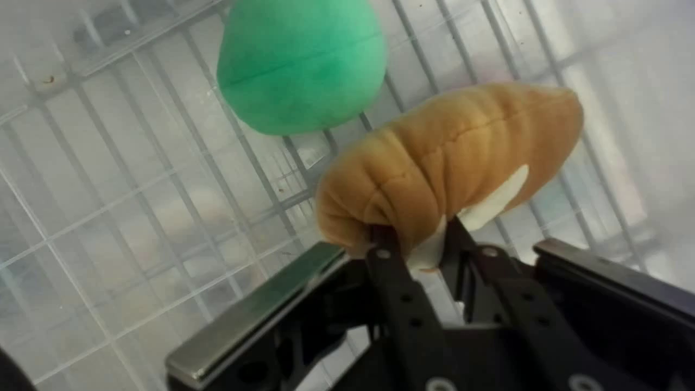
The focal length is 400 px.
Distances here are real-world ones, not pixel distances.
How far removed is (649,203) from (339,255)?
184 millimetres

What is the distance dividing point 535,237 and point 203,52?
193mm

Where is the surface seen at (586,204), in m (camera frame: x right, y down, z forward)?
(0.124, 0.004, 0.210)

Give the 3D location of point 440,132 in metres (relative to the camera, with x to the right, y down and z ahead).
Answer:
(0.032, -0.023, 0.142)

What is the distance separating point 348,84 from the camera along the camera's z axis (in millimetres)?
151

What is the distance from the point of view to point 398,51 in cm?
19.7

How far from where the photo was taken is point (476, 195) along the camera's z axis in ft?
0.49

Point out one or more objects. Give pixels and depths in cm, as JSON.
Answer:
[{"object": "pillow", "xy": [461, 143], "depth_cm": 14.0}, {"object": "green plush", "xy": [301, 67], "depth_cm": 14.4}]

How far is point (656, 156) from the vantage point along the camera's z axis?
208 mm

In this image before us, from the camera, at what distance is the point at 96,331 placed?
0.678 ft

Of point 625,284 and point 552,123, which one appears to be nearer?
point 625,284

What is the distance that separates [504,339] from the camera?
91 millimetres

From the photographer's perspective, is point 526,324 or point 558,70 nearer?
point 526,324

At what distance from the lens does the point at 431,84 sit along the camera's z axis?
0.654 feet

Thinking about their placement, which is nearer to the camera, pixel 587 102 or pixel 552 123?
pixel 552 123

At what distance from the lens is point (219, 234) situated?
8.03 inches

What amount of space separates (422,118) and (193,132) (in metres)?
0.12

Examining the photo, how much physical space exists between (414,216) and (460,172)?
2.3 cm
